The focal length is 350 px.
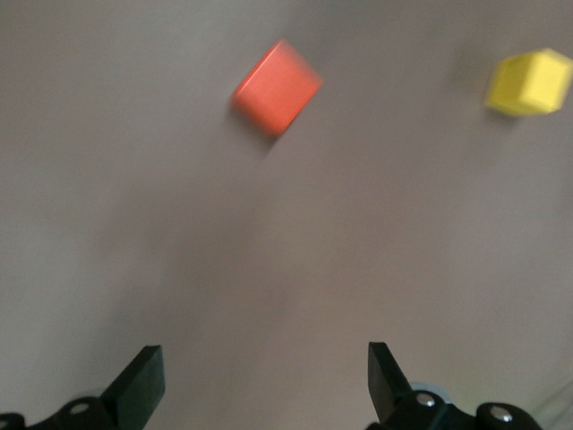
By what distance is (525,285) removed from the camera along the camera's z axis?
46.6cm

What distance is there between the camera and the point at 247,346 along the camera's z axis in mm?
366

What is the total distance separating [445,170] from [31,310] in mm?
432

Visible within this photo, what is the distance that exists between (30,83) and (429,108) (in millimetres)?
363

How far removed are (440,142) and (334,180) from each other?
131 millimetres

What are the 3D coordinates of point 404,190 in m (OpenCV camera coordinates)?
(0.126, -0.031, 0.379)

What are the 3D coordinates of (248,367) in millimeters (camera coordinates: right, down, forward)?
(-44, 160, 372)

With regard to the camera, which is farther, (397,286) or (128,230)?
(397,286)

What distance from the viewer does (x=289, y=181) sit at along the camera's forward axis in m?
0.34

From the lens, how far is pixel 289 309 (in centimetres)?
37.1

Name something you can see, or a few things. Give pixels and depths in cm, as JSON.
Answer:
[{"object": "yellow cube", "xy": [529, 82], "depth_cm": 34.4}, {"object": "orange cube", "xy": [277, 87], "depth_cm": 27.2}]

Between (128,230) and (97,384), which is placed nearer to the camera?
(128,230)

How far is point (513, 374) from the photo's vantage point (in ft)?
1.64

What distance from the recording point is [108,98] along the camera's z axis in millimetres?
282

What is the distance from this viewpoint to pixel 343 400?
0.42 metres

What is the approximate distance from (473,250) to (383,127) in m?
0.20

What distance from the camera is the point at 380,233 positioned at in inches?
15.06

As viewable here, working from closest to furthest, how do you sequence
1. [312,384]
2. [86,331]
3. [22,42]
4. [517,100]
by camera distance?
[22,42]
[86,331]
[517,100]
[312,384]
